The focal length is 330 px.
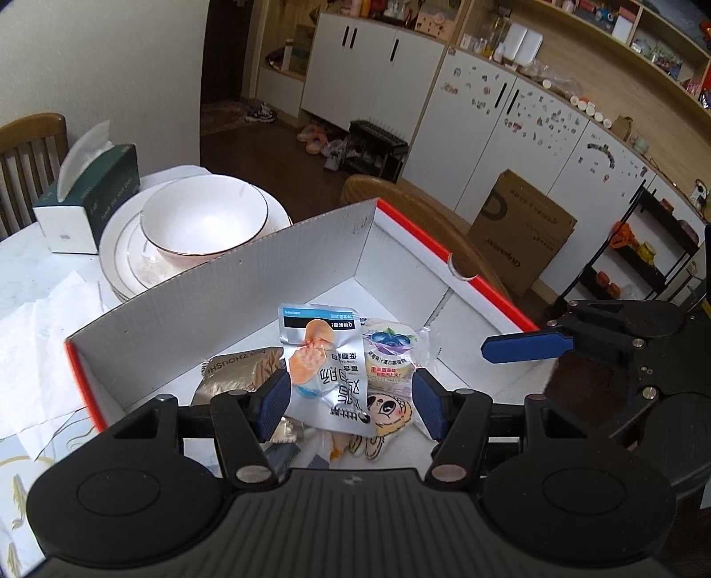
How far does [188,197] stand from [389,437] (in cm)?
27.5

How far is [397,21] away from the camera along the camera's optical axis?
1543 millimetres

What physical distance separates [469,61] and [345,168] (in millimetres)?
1029

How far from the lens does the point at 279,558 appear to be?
0.036 meters

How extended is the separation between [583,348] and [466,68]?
1.738 m

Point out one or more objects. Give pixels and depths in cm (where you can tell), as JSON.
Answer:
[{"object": "green tissue box", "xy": [89, 196], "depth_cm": 26.1}, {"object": "blueberry pastry pack", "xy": [391, 356], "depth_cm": 25.6}, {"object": "white table", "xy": [22, 270]}, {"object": "bowl", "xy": [200, 222], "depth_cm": 28.5}, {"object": "cartoon-face bun", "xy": [389, 411], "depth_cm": 23.7}, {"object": "silver chicken pouch", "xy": [327, 369], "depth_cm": 22.9}]

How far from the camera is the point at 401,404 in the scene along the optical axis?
0.789 ft

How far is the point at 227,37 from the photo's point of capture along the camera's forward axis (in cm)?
195.3

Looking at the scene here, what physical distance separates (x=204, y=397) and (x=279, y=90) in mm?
2730

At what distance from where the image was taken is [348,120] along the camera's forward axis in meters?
1.977

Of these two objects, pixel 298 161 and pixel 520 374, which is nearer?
pixel 520 374

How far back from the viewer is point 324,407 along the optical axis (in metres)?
0.207

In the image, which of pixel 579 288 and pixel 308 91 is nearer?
pixel 579 288

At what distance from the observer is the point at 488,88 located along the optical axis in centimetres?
132.0

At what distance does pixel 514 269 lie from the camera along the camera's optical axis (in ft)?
5.070

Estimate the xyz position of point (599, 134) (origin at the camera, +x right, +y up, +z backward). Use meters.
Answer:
(1.120, 0.734, -1.065)

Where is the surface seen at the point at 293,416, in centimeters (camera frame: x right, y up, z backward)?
(-3.7, -7.4, -19.6)

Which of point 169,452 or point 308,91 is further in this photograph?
point 308,91
